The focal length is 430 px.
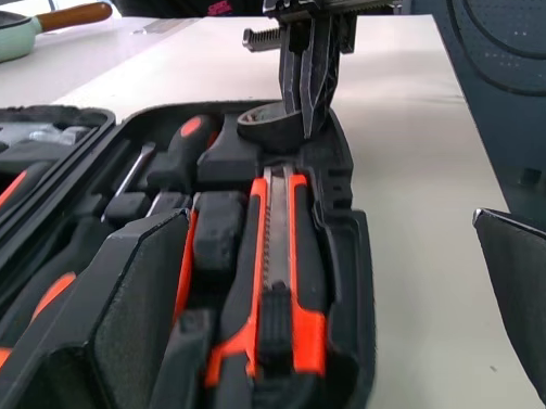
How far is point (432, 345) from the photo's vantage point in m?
0.157

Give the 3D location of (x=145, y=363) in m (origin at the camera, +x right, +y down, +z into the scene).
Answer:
(-0.022, 0.028, 0.075)

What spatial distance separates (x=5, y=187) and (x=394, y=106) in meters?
0.286

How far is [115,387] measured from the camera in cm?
6.5

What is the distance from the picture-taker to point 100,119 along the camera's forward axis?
0.306 m

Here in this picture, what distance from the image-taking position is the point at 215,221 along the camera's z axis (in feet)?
0.648

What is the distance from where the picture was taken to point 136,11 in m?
1.070

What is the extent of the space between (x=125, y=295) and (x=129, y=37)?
700mm

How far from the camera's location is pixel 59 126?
1.025ft

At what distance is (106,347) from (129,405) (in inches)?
0.50

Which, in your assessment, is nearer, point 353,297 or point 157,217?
point 157,217

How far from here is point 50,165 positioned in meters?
0.247

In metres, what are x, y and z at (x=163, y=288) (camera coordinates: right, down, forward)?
(-0.022, 0.017, 0.086)

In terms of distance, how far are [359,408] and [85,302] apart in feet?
0.274

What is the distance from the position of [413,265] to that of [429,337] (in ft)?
0.137

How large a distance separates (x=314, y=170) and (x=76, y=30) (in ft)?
2.325

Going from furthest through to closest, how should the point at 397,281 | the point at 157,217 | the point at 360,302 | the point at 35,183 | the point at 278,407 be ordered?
the point at 35,183 > the point at 397,281 > the point at 360,302 > the point at 278,407 > the point at 157,217

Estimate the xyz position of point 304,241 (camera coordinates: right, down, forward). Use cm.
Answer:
(1.3, 1.5, 17.7)

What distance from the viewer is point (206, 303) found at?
0.170m

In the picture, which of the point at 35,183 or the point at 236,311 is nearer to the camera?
the point at 236,311

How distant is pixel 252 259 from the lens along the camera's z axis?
17.6 cm

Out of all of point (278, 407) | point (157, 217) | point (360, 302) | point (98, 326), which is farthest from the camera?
point (360, 302)

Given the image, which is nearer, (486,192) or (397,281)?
(397,281)
